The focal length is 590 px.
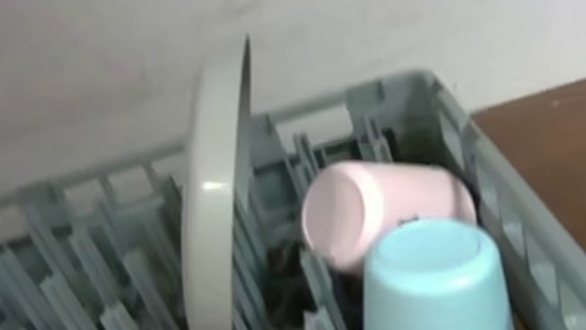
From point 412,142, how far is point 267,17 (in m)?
0.192

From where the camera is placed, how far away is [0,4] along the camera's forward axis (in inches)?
22.47

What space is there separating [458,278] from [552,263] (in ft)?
0.154

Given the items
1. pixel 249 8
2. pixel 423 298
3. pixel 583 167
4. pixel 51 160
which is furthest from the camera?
pixel 51 160

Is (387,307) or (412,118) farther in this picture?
(412,118)

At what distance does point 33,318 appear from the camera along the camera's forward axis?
0.443 metres

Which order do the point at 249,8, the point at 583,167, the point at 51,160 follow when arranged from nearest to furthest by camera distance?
the point at 583,167, the point at 249,8, the point at 51,160

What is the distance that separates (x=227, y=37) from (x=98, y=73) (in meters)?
0.128

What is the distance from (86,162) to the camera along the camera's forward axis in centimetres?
63.5

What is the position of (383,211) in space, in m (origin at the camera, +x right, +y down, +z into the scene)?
(0.046, 0.023, 0.291)

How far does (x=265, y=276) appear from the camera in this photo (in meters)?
0.425

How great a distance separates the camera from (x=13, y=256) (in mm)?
460

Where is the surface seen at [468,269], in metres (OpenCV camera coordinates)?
(0.069, 0.041, 0.222)

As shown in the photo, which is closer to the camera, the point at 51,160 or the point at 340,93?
the point at 340,93

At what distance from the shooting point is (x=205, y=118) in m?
0.271

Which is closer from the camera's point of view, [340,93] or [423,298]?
[423,298]

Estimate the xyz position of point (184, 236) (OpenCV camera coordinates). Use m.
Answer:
(-0.046, 0.032, 0.263)

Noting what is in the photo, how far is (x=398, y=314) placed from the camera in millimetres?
226

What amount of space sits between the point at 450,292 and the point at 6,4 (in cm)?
50.8

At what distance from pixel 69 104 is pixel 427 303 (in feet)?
1.589

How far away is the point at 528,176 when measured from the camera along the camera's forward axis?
0.468 meters

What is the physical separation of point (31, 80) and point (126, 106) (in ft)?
0.282

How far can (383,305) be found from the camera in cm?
23.1
